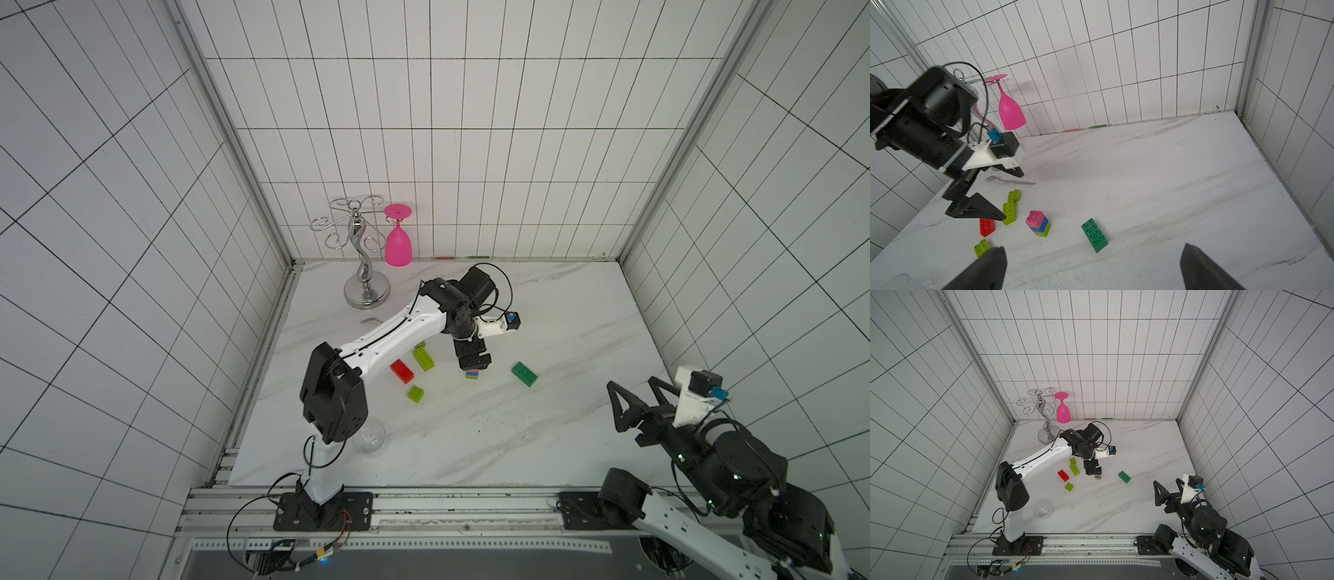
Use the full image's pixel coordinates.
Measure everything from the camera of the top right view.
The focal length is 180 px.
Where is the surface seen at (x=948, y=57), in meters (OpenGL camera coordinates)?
(-0.623, 0.329, -0.722)

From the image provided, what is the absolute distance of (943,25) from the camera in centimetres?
65.1

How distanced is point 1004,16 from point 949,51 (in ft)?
0.990

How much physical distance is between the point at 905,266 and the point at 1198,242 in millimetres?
746

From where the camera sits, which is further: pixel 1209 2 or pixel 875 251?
pixel 875 251

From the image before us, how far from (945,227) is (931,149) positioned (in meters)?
0.425

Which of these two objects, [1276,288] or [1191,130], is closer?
[1276,288]

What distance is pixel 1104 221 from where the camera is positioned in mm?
441

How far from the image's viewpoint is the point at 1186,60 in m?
0.599

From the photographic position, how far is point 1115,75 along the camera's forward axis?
0.662m

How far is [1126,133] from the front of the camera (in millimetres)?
697

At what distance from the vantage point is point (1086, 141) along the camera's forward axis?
0.718 m

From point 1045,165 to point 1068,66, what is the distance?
345 millimetres

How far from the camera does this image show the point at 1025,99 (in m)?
0.777

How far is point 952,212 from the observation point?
284 millimetres

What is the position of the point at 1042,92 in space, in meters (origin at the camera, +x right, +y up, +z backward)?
(-0.247, 0.198, -0.747)

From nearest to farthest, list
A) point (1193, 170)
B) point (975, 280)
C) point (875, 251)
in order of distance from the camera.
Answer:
1. point (975, 280)
2. point (1193, 170)
3. point (875, 251)
